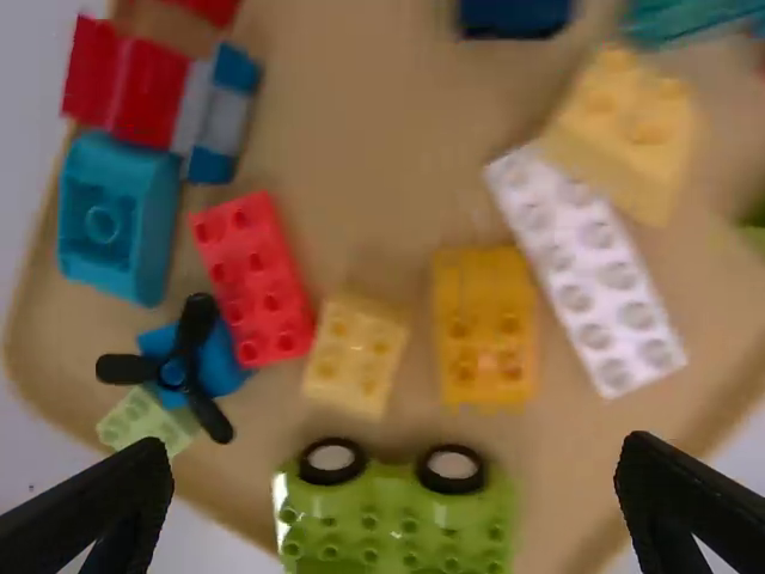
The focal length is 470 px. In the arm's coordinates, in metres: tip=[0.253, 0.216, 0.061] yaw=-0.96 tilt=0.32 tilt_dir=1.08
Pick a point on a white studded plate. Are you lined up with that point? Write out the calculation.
White studded plate: at (587, 269)
Spot straight below the gripper: (428, 340)
Error right in the image ≈ 0.055 m
Error up in the image ≈ 0.030 m
Image right, in the arm's axes = (cos(yaw), sin(yaw)) = (cos(-0.96), sin(-0.96)) = (0.574, -0.819)
Image up, in the arm's axes = (-sin(yaw), cos(yaw)) = (0.819, 0.574)
Move = error right × image right + error up × image up = 0.055 × (0.574, -0.819) + 0.030 × (0.819, 0.574) = (0.056, -0.028) m
New position = tip + move = (0.253, 0.216) + (0.056, -0.028) = (0.309, 0.188) m
Length of the move = √(0.056² + (-0.028)²) = 0.063 m
Lined up (within 0.02 m)? 0.063 ≥ 0.02, so no
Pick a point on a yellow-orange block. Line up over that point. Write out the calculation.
Yellow-orange block: at (485, 327)
Spot straight below the gripper: (428, 340)
Error right in the image ≈ 0.020 m
Error up in the image ≈ 0.011 m
Image right, in the arm's axes = (cos(yaw), sin(yaw)) = (cos(-0.96), sin(-0.96)) = (0.574, -0.819)
Image up, in the arm's axes = (-sin(yaw), cos(yaw)) = (0.819, 0.574)
Move = error right × image right + error up × image up = 0.020 × (0.574, -0.819) + 0.011 × (0.819, 0.574) = (0.020, -0.010) m
New position = tip + move = (0.253, 0.216) + (0.020, -0.010) = (0.273, 0.206) m
Length of the move = √(0.020² + (-0.010)²) = 0.022 m
Lined up already (within 0.02 m)? 0.022 ≥ 0.02, so no
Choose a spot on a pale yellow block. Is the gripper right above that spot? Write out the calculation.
Pale yellow block: at (356, 354)
Spot straight below the gripper: (428, 340)
Error right in the image ≈ -0.024 m
Error up in the image ≈ 0.000 m
Image right, in the arm's axes = (cos(yaw), sin(yaw)) = (cos(-0.96), sin(-0.96)) = (0.574, -0.819)
Image up, in the arm's axes = (-sin(yaw), cos(yaw)) = (0.819, 0.574)
Move = error right × image right + error up × image up = -0.024 × (0.574, -0.819) + 0.000 × (0.819, 0.574) = (-0.014, 0.020) m
New position = tip + move = (0.253, 0.216) + (-0.014, 0.020) = (0.239, 0.236) m
Length of the move = √((-0.014)² + 0.020²) = 0.024 m
Lined up (within 0.02 m)? 0.024 ≥ 0.02, so no
